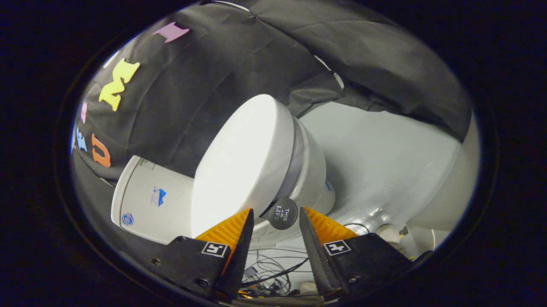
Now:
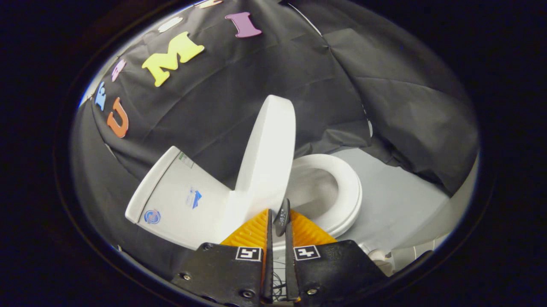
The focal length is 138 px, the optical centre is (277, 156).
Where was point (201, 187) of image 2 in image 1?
[163, 184]
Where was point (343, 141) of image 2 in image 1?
[312, 98]
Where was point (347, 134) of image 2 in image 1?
[314, 91]
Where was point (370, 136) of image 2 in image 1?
[341, 87]
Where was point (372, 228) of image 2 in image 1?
[372, 195]
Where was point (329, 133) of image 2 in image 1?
[295, 94]
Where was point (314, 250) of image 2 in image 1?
on the gripper
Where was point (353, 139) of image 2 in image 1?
[322, 93]
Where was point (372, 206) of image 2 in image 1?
[364, 166]
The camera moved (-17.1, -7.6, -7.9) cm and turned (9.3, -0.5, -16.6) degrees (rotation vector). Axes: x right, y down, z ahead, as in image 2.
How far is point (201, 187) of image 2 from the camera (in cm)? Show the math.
Same point in image 1: (163, 184)
Lens distortion: too large to triangulate
Estimated depth ≈ 44.9 cm
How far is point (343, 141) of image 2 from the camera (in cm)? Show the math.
Same point in image 1: (312, 98)
Lens distortion: too large to triangulate
Estimated depth ≈ 99.0 cm
